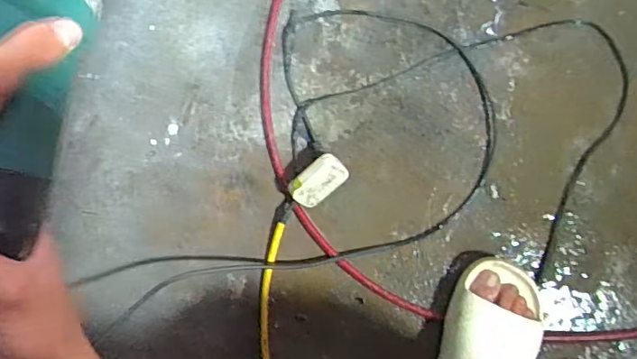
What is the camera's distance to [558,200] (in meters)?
0.75

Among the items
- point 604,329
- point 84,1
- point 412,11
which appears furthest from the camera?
point 412,11

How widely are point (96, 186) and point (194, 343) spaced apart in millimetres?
285

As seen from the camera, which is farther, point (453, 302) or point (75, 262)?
point (75, 262)

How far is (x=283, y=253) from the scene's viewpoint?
0.77 metres

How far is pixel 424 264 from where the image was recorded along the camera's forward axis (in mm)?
744

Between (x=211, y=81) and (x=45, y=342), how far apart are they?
0.56 meters

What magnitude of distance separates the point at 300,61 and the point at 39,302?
57.0 cm

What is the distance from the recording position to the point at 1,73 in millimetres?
280

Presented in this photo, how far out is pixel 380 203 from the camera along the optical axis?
2.503 ft

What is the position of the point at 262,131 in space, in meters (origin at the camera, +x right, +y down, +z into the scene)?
(-0.086, -0.074, 0.796)

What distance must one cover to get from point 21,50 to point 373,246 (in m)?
0.57

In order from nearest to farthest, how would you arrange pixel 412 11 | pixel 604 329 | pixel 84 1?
1. pixel 84 1
2. pixel 604 329
3. pixel 412 11

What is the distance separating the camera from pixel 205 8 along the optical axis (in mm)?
833

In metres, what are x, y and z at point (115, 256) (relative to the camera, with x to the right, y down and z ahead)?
(-0.314, 0.119, 0.806)

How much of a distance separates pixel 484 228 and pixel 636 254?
0.20 m

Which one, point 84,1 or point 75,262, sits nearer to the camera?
point 84,1

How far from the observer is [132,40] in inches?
32.31

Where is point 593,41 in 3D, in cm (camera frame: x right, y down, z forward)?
(38.3, -19.3, 72.6)

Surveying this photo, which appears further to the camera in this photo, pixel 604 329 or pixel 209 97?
pixel 209 97

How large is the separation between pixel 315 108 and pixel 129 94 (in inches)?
11.60

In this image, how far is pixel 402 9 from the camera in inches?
31.56

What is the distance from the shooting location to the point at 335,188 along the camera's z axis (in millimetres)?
759
